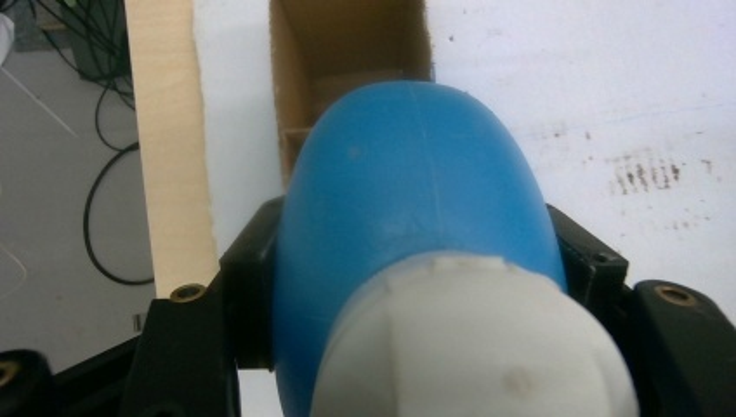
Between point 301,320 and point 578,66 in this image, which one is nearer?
point 301,320

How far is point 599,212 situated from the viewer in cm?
38.5

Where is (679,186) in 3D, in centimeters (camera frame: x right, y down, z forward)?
(31.9, -2.3, 38.3)

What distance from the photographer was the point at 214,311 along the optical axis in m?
0.076

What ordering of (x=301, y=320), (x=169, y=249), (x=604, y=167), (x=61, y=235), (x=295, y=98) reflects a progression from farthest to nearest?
1. (x=61, y=235)
2. (x=169, y=249)
3. (x=604, y=167)
4. (x=295, y=98)
5. (x=301, y=320)

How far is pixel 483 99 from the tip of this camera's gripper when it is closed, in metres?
0.325

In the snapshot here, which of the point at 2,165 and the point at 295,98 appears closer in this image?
the point at 295,98

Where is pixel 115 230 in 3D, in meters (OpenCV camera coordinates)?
(-0.743, 0.062, 1.098)

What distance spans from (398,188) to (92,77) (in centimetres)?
137.6

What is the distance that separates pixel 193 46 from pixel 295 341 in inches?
17.54

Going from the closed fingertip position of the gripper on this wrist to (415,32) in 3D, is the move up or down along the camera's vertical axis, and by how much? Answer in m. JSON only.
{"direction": "up", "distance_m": 0.132}

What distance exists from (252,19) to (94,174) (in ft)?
3.222

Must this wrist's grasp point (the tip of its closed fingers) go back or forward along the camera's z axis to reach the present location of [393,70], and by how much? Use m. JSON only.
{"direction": "forward", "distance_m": 0.283}

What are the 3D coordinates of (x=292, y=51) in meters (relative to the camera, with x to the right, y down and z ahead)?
(-0.059, -0.124, 0.295)

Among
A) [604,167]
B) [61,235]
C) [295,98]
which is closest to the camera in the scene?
[295,98]

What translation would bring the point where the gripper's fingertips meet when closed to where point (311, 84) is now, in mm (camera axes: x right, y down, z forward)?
(-67, -134, 270)

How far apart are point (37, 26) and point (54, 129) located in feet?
1.018

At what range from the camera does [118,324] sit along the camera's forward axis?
1095 millimetres

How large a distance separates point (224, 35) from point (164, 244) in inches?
9.55

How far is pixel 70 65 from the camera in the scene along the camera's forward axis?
1.123 meters

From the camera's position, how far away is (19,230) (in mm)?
1115

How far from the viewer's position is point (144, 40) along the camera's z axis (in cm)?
43.4

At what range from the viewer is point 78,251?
3.619 feet

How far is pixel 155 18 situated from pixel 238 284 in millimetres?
474

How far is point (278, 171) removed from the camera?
40.3 cm

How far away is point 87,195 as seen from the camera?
1107 millimetres

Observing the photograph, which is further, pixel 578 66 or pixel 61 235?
pixel 61 235
